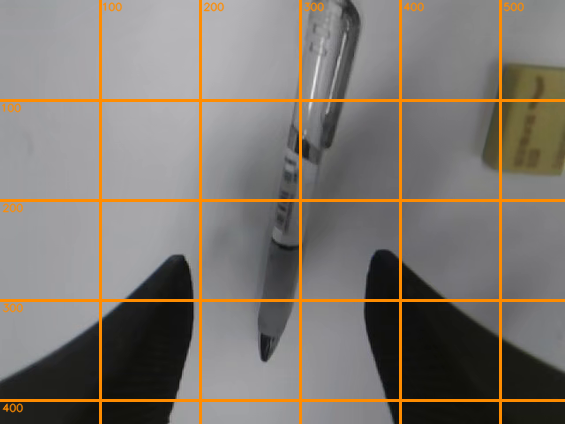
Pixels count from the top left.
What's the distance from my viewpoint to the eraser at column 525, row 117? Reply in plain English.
The z-distance from the camera to the eraser at column 525, row 117 is 128 millimetres.
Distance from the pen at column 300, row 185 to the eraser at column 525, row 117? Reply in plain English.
The distance separating the eraser at column 525, row 117 and the pen at column 300, row 185 is roughly 70 millimetres.
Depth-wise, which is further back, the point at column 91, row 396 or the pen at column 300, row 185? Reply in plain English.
Comparing how far the point at column 91, row 396 and the pen at column 300, row 185 are from the camera, the farther is the pen at column 300, row 185.
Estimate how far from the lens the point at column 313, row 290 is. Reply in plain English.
In this image, the depth of the point at column 313, row 290 is roughly 166 millimetres.
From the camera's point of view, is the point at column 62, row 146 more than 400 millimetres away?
No.
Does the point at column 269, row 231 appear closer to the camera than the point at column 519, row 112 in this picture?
No.
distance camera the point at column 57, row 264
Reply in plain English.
The point at column 57, row 264 is at a depth of 163 millimetres.
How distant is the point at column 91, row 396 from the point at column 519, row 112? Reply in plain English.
The point at column 91, row 396 lies at a distance from the point at column 519, row 112 of about 128 millimetres.
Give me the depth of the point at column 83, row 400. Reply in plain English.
The range from the camera to the point at column 83, row 400 is 60 millimetres.
